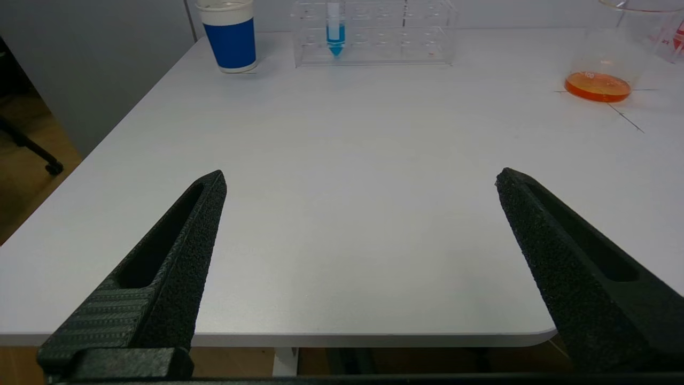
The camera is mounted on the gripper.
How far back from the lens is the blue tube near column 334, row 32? 514mm.
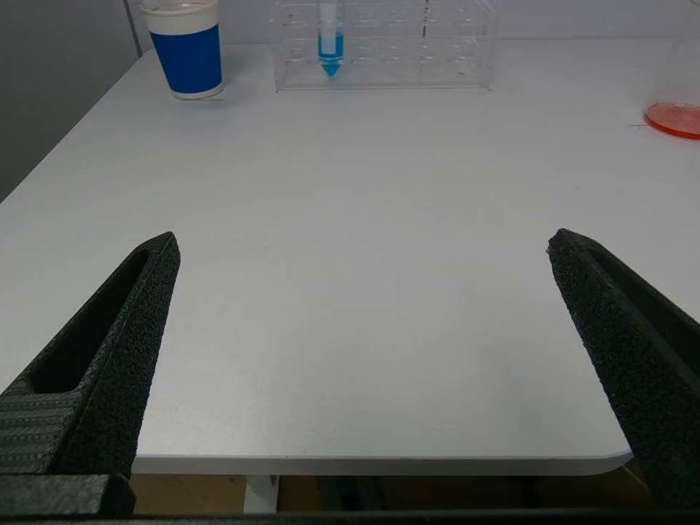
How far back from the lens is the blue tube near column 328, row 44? 509mm.
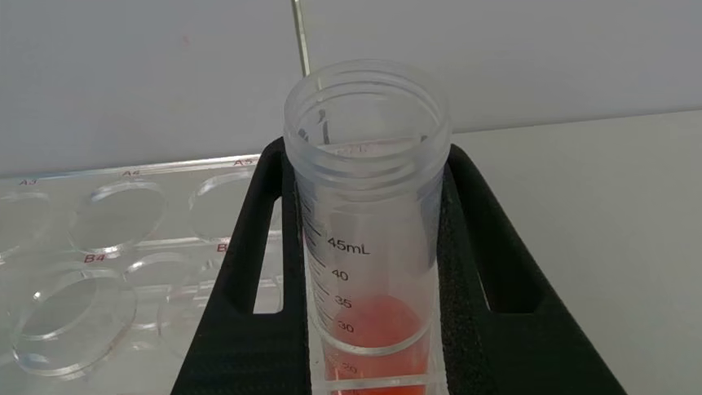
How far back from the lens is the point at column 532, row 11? 255mm.
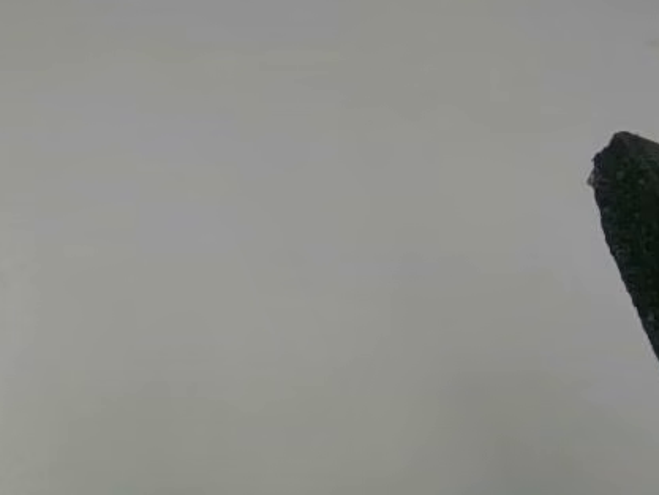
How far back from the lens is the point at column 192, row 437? 244mm.
